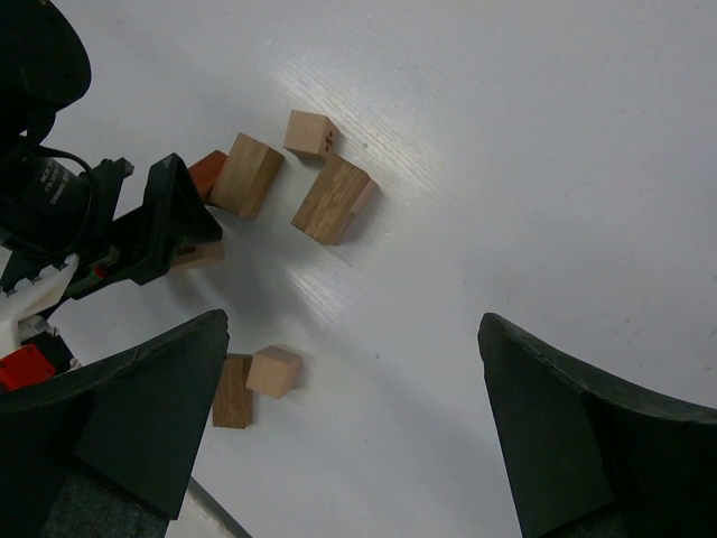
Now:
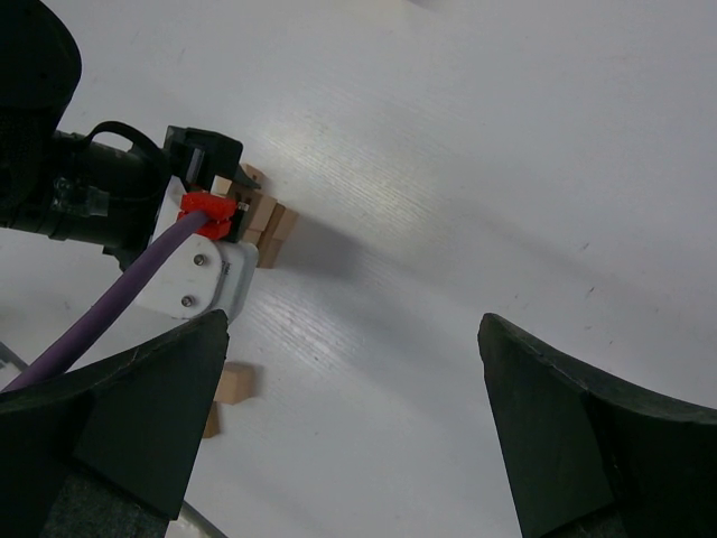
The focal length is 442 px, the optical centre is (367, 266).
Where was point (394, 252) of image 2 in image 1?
[487, 246]
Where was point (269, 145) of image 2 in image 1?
[347, 96]
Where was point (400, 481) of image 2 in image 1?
[458, 502]
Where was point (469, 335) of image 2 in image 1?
hidden
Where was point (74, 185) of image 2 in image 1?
moved
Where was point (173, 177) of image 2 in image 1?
moved
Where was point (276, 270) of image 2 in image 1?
[341, 248]
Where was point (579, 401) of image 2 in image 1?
on the gripper
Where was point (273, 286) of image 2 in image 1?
[335, 266]
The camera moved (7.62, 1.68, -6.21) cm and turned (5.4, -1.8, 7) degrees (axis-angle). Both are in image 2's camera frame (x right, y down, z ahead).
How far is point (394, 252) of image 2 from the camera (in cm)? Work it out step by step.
Same point in image 1: (487, 246)
Lens distortion: small
Without the rotation = (487, 246) rotated by (-5.4, 1.8, -7) degrees = (501, 272)
Parallax in x = 501 - 394 = 107 px
Pixels from centre = 501 - 367 = 134 px
Depth = (focal length · move right - pixels from centre · move ahead) / parallax = (442 · 7.62 - 134 · (-6.21)) / 107 = (3368.04 - (-832.14)) / 107 = 4200.18 / 107 = 39.3 cm
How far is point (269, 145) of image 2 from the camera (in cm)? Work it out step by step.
Same point in image 1: (347, 96)
Lens distortion: small
Without the rotation = (347, 96) rotated by (-5.4, 1.8, -7) degrees = (344, 145)
Parallax in x = 344 - 269 = 75 px
Pixels from centre = 344 - 367 = -23 px
Depth = (focal length · move right - pixels from centre · move ahead) / parallax = (442 · 7.62 - (-23) · (-6.21)) / 75 = (3368.04 - 142.83) / 75 = 3225.21 / 75 = 43.0 cm
